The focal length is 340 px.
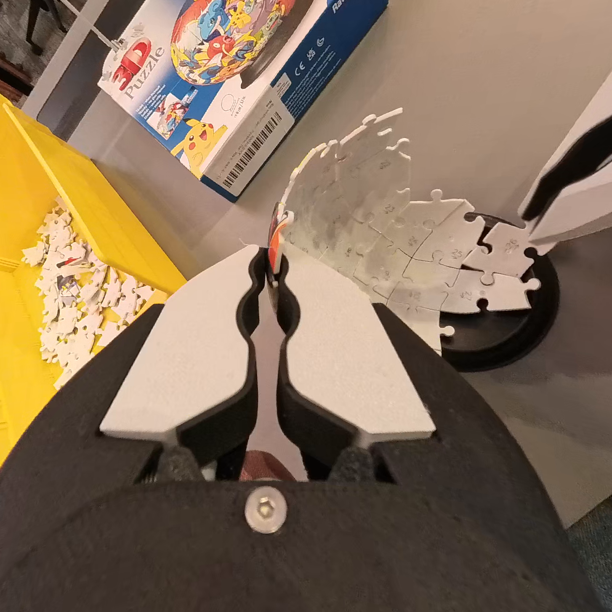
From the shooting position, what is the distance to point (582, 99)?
0.639 feet

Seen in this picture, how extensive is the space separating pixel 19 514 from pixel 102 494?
0.012 metres

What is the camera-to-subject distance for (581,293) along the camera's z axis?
18.7cm

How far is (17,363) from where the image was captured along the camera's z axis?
0.316 metres

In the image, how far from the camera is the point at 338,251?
0.191 m

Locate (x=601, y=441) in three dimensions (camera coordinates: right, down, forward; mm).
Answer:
(132, 60, 179)

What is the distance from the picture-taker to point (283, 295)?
10.2 centimetres

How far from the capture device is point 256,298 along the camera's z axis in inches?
3.98

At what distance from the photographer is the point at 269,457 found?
0.237m

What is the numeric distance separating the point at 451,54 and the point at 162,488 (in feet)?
0.938

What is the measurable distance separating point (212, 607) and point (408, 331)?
0.066 metres

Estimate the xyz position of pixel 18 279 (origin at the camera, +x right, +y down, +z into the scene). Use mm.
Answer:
(-363, -34, 383)

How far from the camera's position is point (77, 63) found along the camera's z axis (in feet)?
1.359

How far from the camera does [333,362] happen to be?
0.262 feet

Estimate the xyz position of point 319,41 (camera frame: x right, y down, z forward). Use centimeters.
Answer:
(0.8, -18.7, 22.3)

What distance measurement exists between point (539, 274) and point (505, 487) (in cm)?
15.6

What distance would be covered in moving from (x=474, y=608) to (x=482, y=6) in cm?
30.5
